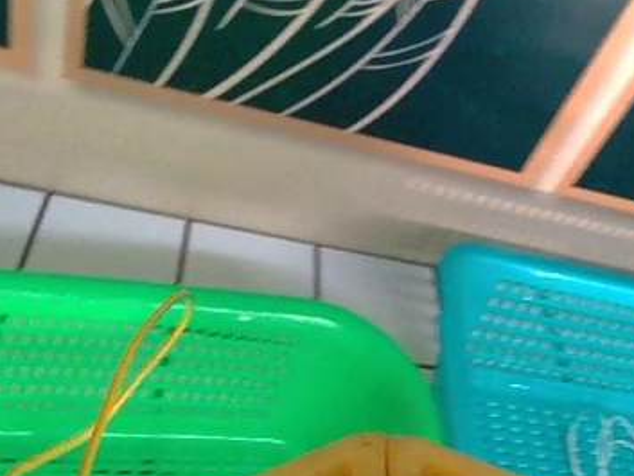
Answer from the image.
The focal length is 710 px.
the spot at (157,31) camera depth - 16.9 inches
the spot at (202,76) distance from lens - 17.8 inches
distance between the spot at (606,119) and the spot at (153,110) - 12.0 inches
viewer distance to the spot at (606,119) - 18.6 inches
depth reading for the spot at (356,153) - 19.5 inches
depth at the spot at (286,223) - 21.3 inches
